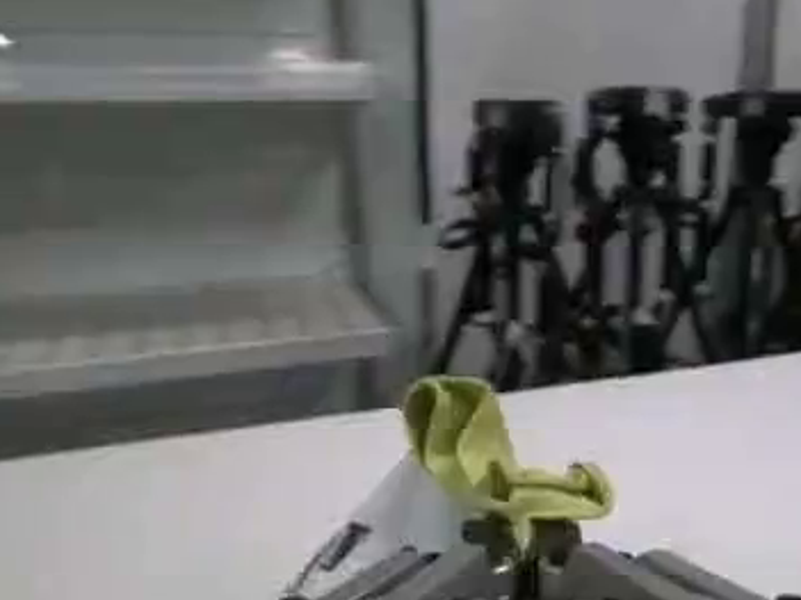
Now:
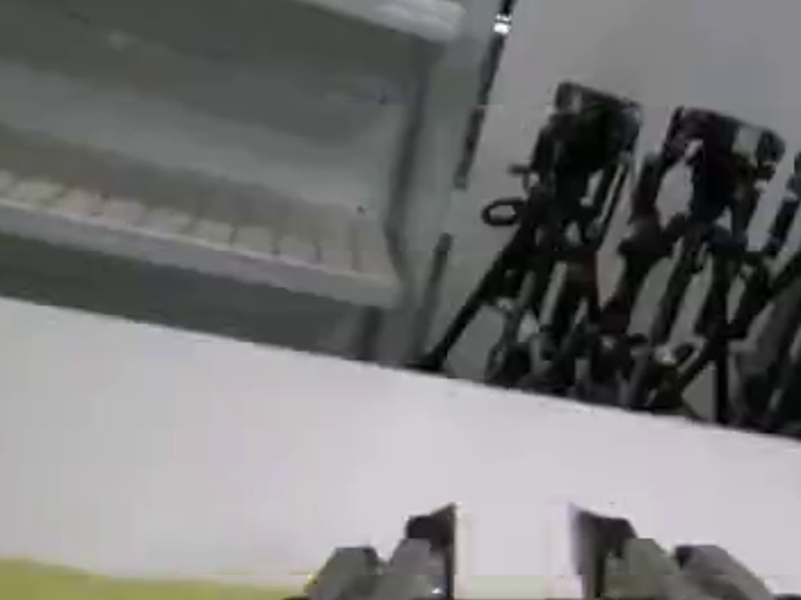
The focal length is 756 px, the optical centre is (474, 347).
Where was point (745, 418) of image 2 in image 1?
[729, 350]
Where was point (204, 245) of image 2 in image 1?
[197, 351]
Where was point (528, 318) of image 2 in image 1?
[511, 322]
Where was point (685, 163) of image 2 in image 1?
[609, 138]
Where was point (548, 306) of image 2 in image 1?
[526, 306]
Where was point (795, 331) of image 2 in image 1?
[750, 259]
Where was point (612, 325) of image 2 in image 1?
[587, 304]
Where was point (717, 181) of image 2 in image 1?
[640, 146]
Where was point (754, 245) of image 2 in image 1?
[688, 193]
